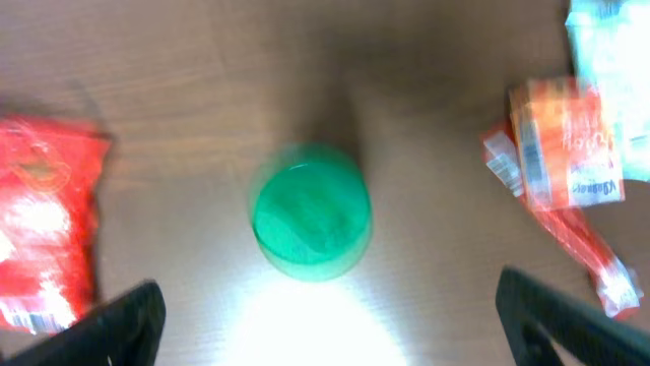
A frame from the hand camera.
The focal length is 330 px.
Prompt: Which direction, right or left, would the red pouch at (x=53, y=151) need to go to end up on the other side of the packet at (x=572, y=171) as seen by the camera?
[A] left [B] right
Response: B

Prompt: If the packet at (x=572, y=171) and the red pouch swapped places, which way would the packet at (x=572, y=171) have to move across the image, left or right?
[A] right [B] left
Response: B

